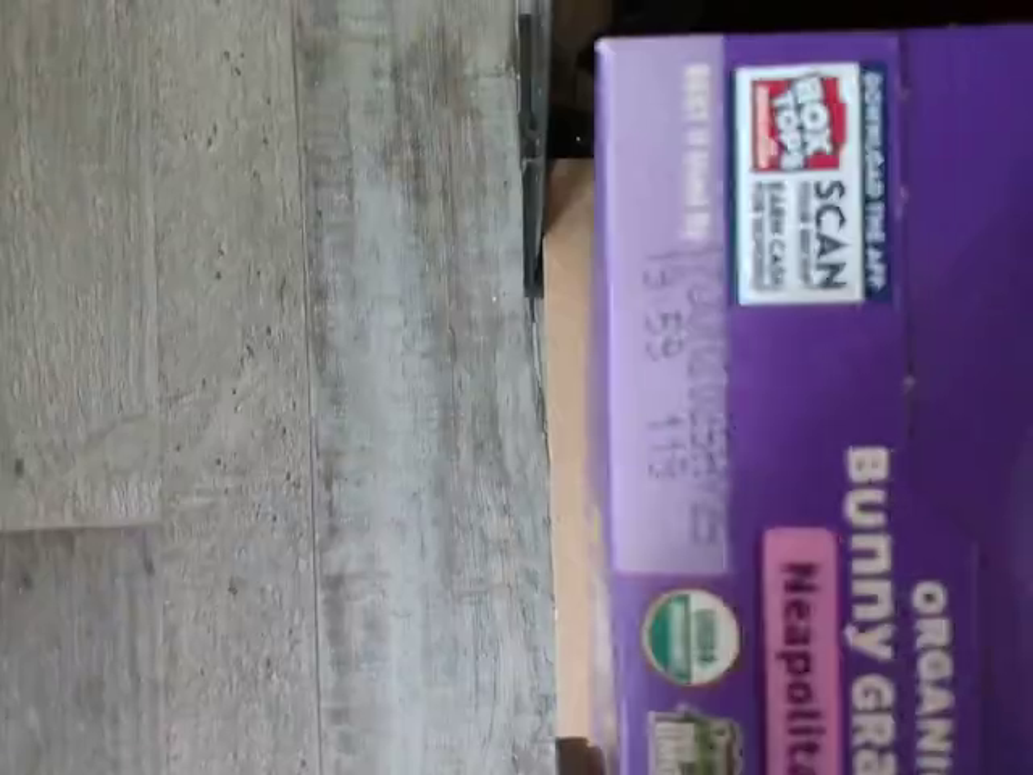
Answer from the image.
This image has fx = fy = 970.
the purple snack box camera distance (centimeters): 10.1
